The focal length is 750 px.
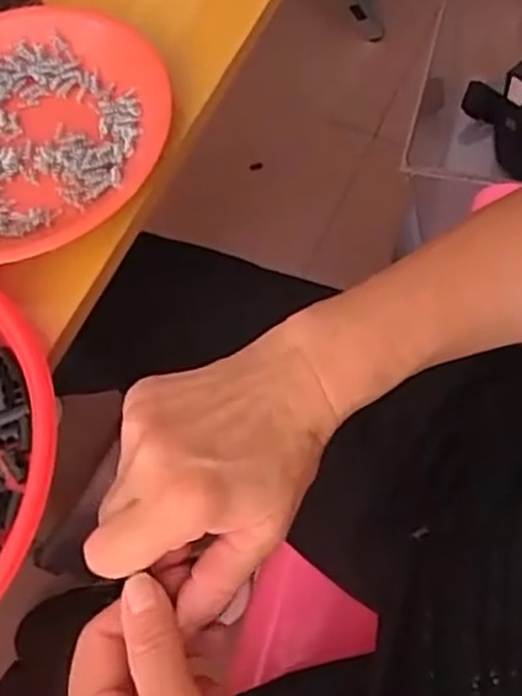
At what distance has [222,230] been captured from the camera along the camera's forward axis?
1004 mm

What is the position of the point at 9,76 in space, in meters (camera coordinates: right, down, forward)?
(-0.168, -0.184, 0.510)

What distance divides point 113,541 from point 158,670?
0.05m

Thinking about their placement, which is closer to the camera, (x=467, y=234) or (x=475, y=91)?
(x=467, y=234)

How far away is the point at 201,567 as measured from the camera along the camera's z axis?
0.32 meters

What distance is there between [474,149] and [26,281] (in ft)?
1.42

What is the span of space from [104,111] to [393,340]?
267 millimetres

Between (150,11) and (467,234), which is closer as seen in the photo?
(467,234)

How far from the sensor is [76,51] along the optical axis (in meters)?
0.51

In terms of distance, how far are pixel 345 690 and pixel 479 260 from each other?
292 millimetres

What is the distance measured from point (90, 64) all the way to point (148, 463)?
1.041 ft

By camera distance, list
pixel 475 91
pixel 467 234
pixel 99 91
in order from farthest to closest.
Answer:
pixel 475 91 > pixel 99 91 > pixel 467 234

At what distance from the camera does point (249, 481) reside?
0.31 meters

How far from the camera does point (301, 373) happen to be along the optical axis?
33.1cm

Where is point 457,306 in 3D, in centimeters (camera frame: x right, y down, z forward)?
(9.3, -2.1, 34.4)

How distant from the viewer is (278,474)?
318 millimetres

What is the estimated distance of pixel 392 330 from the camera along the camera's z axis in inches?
13.30

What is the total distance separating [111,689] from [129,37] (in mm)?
394

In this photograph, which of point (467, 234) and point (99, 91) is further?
point (99, 91)

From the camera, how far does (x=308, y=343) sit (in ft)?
1.10

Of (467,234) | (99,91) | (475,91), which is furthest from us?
(475,91)

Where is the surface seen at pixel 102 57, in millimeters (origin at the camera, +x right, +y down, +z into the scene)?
(-104, -196, 500)

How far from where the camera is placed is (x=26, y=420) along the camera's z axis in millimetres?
414
